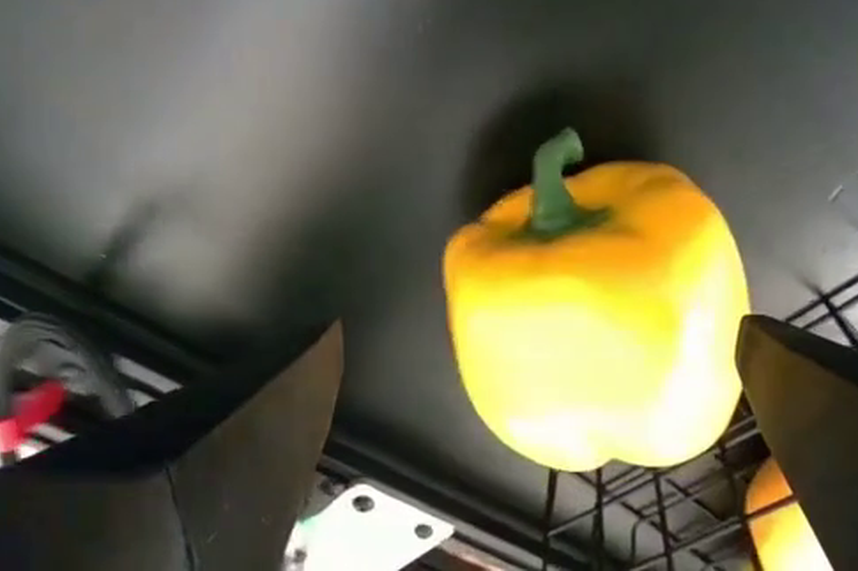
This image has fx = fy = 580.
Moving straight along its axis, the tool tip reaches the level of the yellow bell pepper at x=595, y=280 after 0.9 inches.
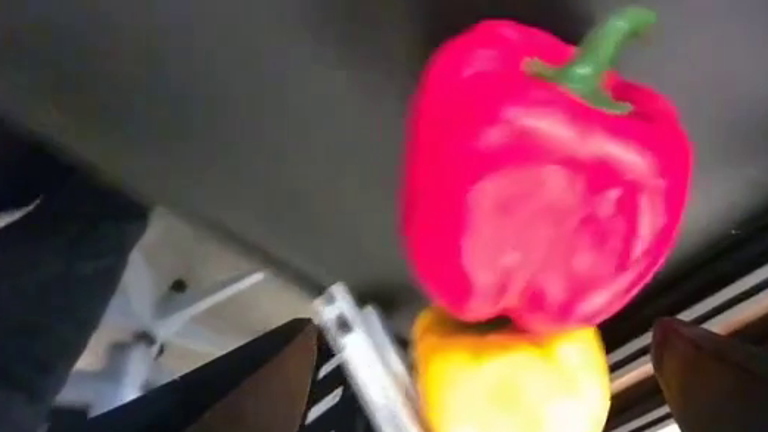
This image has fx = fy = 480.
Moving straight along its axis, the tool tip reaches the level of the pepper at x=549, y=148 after 0.9 inches.
